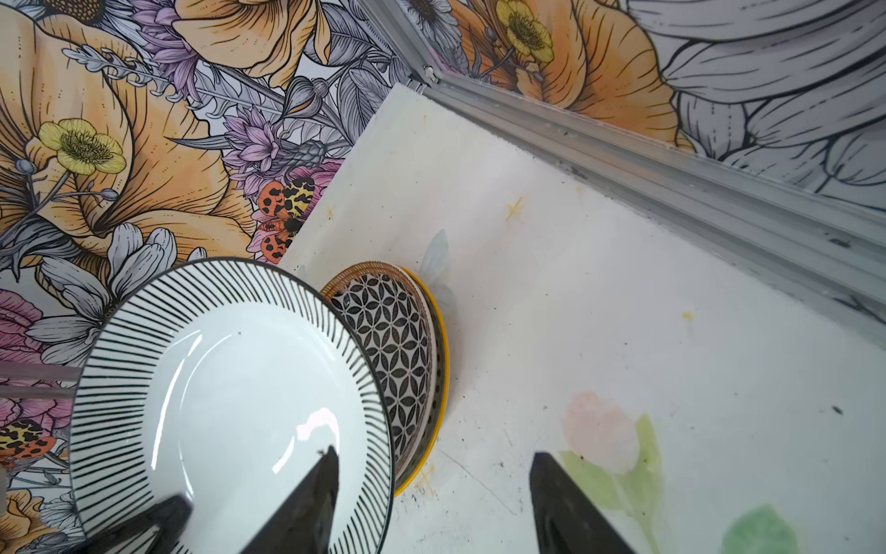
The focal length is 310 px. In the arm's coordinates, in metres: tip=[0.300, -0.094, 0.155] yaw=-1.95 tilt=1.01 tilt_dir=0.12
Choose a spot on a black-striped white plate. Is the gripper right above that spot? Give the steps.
Black-striped white plate: at (229, 379)
Going straight down, the gripper lands at: (565, 444)
Gap right in the image ≈ -0.164 m
Gap up in the image ≈ 0.038 m
Image right, in the arm's axes = (cos(yaw), sin(yaw)) = (cos(-1.95), sin(-1.95)) = (-0.370, -0.929)
Image up, in the arm's axes = (-sin(yaw), cos(yaw)) = (0.929, -0.370)
Move = gap right · image right + gap up · image up = -0.164 · (-0.370, -0.929) + 0.038 · (0.929, -0.370) = (0.096, 0.138) m
New position = tip + move = (0.300, -0.094) + (0.096, 0.138) = (0.396, 0.044) m
Distance to move = √(0.096² + 0.138²) = 0.168 m
Lined up (within 0.02 m)? 0.168 ≥ 0.02, so no
